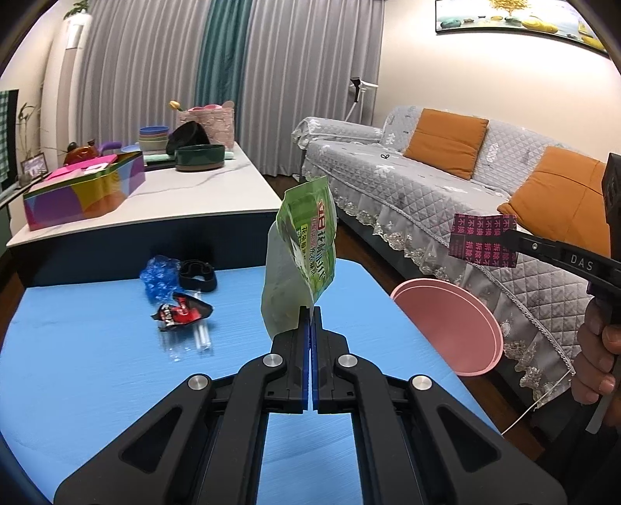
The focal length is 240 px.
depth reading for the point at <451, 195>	62 cm
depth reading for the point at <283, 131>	198 cm
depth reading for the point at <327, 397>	6 cm
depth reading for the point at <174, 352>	22 cm
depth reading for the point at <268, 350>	25 cm
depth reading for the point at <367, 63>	183 cm
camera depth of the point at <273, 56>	156 cm
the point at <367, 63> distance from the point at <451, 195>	214 cm
